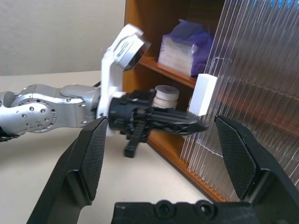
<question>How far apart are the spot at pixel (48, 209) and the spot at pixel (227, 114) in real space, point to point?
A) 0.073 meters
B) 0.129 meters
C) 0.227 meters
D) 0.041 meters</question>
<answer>C</answer>
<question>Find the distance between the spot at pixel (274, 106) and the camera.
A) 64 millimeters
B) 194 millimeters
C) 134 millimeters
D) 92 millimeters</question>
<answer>B</answer>
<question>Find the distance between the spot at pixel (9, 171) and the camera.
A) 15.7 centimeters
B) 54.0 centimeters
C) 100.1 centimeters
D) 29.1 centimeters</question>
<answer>D</answer>
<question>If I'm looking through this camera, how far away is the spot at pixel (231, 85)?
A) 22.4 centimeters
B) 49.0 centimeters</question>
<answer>A</answer>
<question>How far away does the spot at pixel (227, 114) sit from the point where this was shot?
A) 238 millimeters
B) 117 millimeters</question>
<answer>A</answer>
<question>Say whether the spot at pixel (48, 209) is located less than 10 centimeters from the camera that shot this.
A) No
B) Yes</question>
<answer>B</answer>
